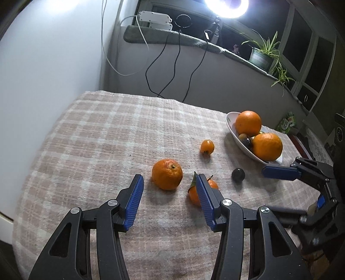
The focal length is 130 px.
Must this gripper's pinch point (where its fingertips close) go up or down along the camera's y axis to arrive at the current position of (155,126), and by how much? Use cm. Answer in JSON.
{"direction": "up", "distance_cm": 6.6}

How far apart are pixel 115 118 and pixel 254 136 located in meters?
0.306

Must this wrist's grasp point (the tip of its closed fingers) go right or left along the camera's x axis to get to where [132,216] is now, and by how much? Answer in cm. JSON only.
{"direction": "left", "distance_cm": 2.5}

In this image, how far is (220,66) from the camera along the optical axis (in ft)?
1.669

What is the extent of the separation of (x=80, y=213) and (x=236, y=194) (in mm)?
202

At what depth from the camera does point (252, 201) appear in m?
0.171

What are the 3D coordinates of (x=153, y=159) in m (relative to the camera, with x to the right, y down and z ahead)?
(-0.025, 0.024, 0.191)

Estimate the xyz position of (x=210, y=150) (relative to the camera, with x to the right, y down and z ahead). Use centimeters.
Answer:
(6.7, 1.3, 21.5)

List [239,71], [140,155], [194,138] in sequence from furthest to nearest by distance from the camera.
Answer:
1. [239,71]
2. [194,138]
3. [140,155]

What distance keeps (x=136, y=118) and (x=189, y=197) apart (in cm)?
17.3

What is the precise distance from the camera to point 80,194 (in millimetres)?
123

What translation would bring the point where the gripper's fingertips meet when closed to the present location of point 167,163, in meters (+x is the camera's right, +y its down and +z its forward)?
(-0.004, -0.010, 0.027)

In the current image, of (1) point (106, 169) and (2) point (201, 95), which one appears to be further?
(2) point (201, 95)

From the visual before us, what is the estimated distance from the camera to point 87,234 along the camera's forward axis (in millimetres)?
56

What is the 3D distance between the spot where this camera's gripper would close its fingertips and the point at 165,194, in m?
0.040

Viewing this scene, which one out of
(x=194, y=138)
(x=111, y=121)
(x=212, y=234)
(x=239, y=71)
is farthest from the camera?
(x=239, y=71)

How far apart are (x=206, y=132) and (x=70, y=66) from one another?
1.156 ft

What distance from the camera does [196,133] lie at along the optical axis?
0.259m

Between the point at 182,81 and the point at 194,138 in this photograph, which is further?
the point at 182,81

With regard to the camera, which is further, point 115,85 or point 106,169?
point 115,85

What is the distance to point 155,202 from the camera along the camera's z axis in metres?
0.146

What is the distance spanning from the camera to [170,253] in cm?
10.4

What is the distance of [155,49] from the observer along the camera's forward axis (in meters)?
0.438

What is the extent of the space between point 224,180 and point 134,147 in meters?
0.151

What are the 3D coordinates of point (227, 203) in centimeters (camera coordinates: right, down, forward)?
(3.8, 3.9, 7.5)

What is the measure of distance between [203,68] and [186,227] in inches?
23.31

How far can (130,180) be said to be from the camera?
0.157 m
